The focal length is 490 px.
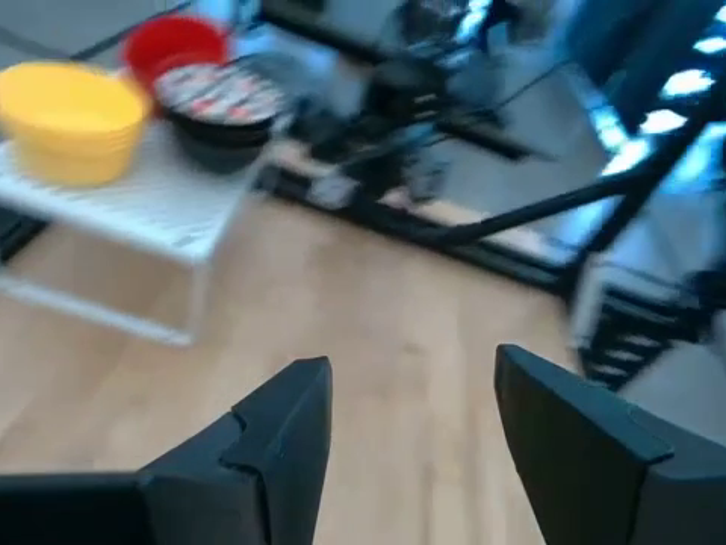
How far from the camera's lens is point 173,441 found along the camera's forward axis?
443 millimetres

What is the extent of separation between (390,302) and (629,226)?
377 millimetres

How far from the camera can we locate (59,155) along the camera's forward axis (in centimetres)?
40.0

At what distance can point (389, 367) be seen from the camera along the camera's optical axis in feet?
1.94

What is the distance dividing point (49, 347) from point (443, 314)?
18.75 inches

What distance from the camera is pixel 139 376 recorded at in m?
0.48

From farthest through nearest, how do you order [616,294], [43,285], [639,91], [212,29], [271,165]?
[639,91], [616,294], [271,165], [212,29], [43,285]

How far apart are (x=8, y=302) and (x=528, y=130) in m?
1.08

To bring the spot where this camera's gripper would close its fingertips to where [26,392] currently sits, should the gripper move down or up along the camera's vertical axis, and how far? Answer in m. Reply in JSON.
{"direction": "down", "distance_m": 0.087}

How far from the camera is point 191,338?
1.709 ft

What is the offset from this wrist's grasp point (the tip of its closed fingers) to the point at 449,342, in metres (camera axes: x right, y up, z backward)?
(0.106, -0.074, -0.548)

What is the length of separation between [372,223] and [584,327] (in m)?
0.37

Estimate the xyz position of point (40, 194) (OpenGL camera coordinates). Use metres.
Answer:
(-0.278, 0.067, -0.419)

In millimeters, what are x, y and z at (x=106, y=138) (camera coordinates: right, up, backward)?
(-215, 112, -409)

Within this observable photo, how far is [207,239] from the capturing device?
449 mm

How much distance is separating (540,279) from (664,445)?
80.7 centimetres

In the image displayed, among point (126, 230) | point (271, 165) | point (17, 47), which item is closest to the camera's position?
point (126, 230)

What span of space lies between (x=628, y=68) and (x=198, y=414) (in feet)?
16.61

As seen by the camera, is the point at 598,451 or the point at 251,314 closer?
the point at 598,451

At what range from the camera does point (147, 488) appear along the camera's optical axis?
3.6 cm

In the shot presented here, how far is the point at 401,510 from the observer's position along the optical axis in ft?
1.52

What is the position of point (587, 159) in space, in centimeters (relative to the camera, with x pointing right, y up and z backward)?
(176.5, 88.5, -384.0)

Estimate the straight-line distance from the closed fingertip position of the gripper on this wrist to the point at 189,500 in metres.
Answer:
0.07

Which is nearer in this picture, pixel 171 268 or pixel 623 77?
pixel 171 268

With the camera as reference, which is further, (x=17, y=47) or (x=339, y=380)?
(x=17, y=47)

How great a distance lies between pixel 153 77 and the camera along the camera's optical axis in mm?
524

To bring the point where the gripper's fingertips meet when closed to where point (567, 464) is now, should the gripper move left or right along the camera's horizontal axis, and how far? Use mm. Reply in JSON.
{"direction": "right", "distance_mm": 21}
